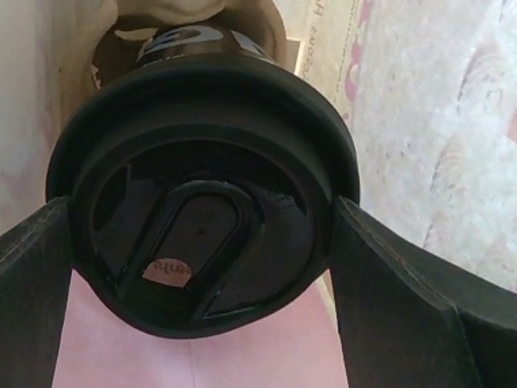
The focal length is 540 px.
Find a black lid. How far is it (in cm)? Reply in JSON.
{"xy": [202, 168], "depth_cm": 14.7}
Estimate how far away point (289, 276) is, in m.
0.15
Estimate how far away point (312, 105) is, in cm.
15.3
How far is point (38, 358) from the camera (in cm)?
11.2
